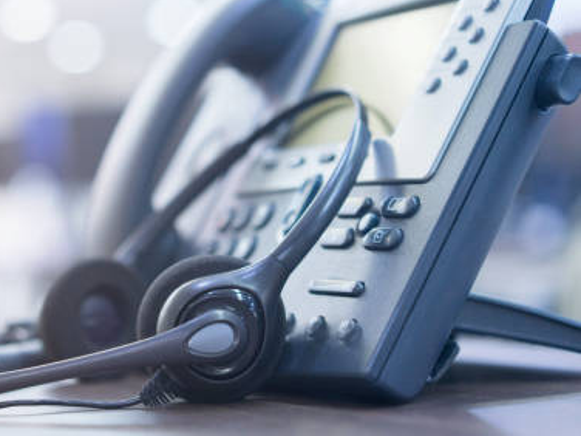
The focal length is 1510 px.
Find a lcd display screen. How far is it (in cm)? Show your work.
Position in the image: (373, 71)
Opposite edges: (286, 146), (455, 2)
Size in pixels = √((455 − 286)² + (146 − 2)²) = 222 px
True size ≈ 9.0 cm
Depth = focal length × true size / size in pixels = 1510 × 9.0 / 222 = 61.2 cm
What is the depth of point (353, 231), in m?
0.532
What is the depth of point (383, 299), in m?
0.498
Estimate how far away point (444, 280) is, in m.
0.503
